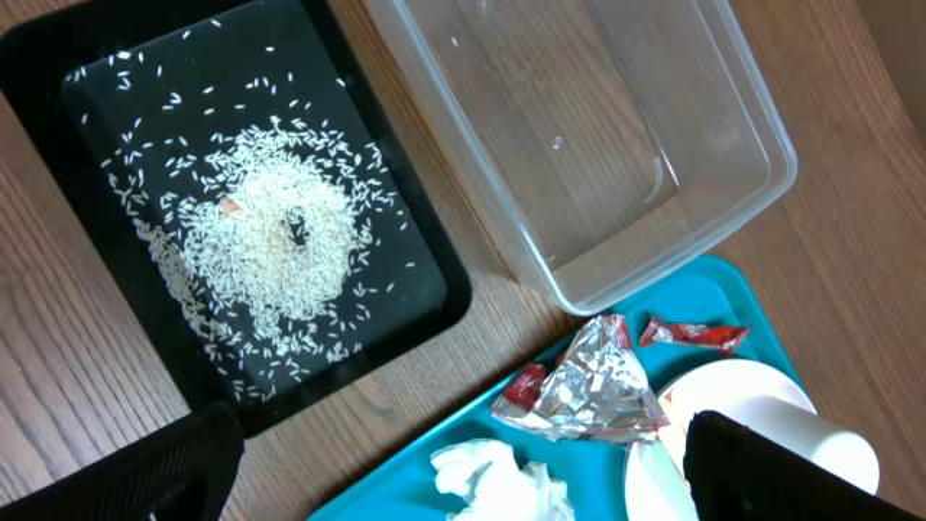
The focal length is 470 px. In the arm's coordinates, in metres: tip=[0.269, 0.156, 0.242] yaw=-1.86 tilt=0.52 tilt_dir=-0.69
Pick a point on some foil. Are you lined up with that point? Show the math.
Foil: pixel (596, 404)
Where the gripper would land: (385, 315)
Error right in the image ≈ 0.147 m
Error up in the image ≈ -0.062 m
Image right, in the arm's axes = (cos(yaw), sin(yaw)) = (cos(-1.86), sin(-1.86)) = (-0.285, -0.958)
Image up, in the arm's axes = (-sin(yaw), cos(yaw)) = (0.958, -0.285)
Move = error right · image right + error up · image up = 0.147 · (-0.285, -0.958) + (-0.062) · (0.958, -0.285) = (-0.101, -0.123) m
Target = tip + move = (0.269, 0.156) + (-0.101, -0.123) = (0.168, 0.033) m
Length of the move = √((-0.101)² + (-0.123)²) = 0.159 m
Lined up (within 0.02 m)? 0.159 ≥ 0.02, so no
